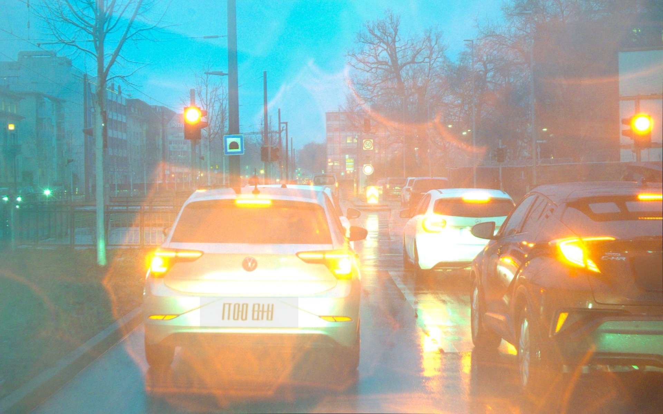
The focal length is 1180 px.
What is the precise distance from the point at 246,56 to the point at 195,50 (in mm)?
1521

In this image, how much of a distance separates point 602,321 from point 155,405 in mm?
3269

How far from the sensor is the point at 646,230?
7.47 metres

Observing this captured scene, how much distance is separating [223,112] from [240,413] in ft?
89.1

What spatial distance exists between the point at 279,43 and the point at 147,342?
89.2 feet

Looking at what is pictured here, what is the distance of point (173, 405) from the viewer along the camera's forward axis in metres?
8.63

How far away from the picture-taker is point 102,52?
1812cm

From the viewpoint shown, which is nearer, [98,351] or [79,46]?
[98,351]

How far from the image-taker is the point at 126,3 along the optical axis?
1796 centimetres

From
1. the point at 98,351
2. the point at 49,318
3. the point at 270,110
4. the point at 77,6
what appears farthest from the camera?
the point at 270,110

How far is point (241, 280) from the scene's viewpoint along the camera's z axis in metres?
8.85

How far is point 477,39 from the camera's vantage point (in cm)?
1737

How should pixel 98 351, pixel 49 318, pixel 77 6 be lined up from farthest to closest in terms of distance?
pixel 77 6
pixel 49 318
pixel 98 351

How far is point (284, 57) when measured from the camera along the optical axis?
35503 millimetres

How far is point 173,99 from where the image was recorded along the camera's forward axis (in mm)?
35172

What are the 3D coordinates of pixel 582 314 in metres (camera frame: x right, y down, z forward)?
(1.60, 0.70, 7.46)

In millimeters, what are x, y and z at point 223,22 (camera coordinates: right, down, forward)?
(-3143, -5328, 35209)

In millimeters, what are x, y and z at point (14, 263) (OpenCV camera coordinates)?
(-5366, 1035, 20170)

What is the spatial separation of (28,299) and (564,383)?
8.23m

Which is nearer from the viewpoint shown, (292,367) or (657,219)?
(657,219)

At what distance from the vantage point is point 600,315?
7386mm

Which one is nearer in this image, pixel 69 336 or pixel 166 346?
pixel 166 346

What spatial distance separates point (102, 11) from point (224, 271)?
33.1ft
